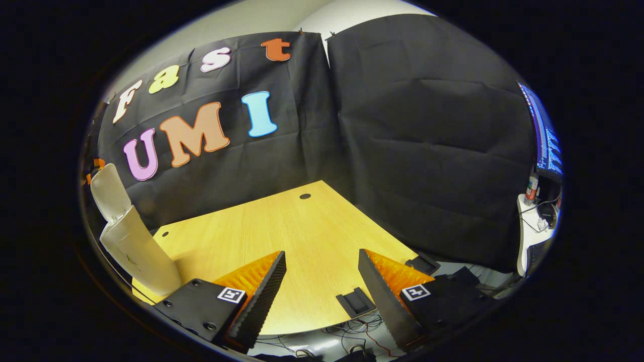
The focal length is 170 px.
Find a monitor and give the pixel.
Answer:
(548, 146)

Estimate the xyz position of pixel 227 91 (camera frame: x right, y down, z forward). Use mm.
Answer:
(-447, -600, 580)

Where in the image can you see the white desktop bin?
(136, 251)

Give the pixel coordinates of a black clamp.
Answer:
[355, 303]

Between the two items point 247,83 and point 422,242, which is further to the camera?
point 422,242

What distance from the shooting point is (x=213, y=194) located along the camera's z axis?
75.6 cm

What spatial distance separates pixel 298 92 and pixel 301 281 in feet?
3.154

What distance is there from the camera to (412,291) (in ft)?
0.211

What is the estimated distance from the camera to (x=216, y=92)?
553 mm

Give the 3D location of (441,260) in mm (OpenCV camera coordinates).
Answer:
(759, 436, 713)

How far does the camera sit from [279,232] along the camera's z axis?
1.849ft

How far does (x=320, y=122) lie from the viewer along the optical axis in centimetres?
87.1

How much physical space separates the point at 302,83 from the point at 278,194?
72.2 centimetres

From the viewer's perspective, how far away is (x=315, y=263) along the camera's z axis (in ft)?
1.323

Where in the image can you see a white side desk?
(525, 230)

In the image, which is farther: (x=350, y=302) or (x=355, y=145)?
(x=355, y=145)

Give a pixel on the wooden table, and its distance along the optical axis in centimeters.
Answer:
(282, 226), 59.1 centimeters

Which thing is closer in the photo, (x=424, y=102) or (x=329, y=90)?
(x=424, y=102)

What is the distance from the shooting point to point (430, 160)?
0.599 m

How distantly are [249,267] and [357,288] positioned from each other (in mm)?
282

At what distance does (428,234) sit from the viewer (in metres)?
0.755

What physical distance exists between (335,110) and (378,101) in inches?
12.00
